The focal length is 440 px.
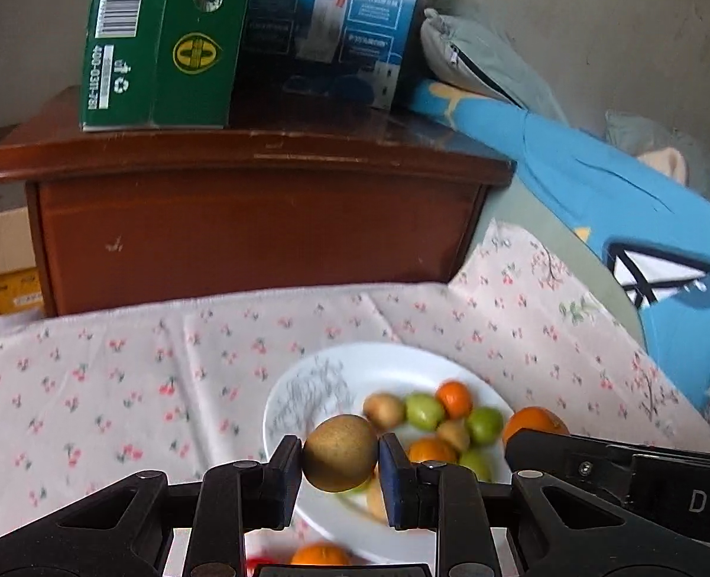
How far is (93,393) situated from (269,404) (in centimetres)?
13.9

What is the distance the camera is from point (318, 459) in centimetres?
13.8

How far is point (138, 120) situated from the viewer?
0.28 metres

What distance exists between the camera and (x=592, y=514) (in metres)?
0.07

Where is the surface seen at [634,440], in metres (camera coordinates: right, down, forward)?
(0.262, 0.133, 0.333)

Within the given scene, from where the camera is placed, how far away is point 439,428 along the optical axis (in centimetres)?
30.3

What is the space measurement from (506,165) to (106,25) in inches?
16.07

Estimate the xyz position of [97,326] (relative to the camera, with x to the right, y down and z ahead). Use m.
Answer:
(-0.226, 0.028, 0.340)

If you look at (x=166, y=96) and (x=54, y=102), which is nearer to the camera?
(x=166, y=96)

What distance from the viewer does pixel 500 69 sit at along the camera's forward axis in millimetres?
488

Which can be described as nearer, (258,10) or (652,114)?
(258,10)

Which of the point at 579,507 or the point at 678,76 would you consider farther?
the point at 678,76

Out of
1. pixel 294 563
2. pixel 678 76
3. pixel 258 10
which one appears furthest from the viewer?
pixel 678 76

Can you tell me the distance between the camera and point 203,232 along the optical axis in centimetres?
36.6

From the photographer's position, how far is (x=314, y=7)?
1.643 feet

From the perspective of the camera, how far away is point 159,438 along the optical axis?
27.0cm

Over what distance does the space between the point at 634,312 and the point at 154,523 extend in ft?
1.29

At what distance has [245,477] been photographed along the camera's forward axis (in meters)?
0.10

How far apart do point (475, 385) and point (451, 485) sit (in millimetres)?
295

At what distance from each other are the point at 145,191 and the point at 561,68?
97.7 centimetres

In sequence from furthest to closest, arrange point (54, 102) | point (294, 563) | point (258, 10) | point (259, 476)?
point (258, 10) → point (54, 102) → point (294, 563) → point (259, 476)

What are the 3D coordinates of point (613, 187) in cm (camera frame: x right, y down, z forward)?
(24.1, -10.1, 35.6)

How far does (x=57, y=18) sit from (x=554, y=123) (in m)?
0.73
